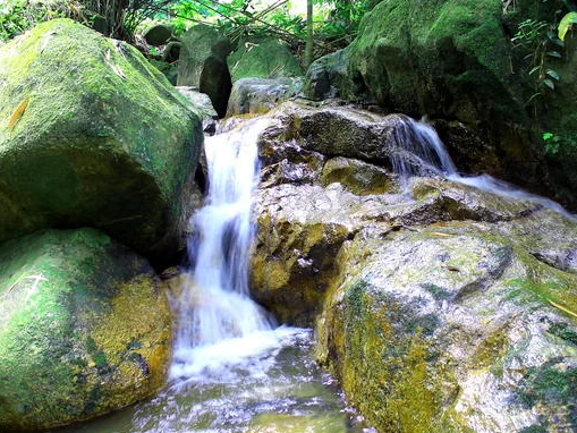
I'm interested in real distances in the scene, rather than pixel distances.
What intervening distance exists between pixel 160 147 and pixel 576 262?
3.22 meters

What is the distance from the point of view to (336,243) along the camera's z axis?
12.3ft

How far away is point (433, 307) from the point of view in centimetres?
239

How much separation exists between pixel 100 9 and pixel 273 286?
8.27 meters

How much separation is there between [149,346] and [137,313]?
0.97ft

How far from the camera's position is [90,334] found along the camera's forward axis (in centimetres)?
309

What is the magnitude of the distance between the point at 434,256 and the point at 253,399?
1.49 meters

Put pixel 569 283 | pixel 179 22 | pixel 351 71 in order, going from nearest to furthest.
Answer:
pixel 569 283 < pixel 351 71 < pixel 179 22

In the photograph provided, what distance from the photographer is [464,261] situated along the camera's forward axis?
104 inches

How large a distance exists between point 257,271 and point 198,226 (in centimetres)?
102

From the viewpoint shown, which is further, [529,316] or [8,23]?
[8,23]

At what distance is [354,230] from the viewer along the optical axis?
12.1 feet

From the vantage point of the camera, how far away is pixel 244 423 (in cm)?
271

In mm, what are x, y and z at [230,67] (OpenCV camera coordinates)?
(-1221, -3151, 9638)

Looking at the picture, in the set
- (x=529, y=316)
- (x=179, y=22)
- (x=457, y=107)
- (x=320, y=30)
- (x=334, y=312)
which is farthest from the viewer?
(x=179, y=22)

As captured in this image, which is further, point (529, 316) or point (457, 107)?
point (457, 107)

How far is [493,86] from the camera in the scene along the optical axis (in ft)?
14.6

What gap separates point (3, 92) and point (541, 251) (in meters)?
4.33

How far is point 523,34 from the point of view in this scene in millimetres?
4157

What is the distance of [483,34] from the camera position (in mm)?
4365

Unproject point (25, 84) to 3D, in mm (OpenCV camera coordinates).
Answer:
(-1959, -984, 3402)

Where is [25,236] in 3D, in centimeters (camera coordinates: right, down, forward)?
(-212, 16, 367)

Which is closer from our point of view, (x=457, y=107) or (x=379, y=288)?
(x=379, y=288)
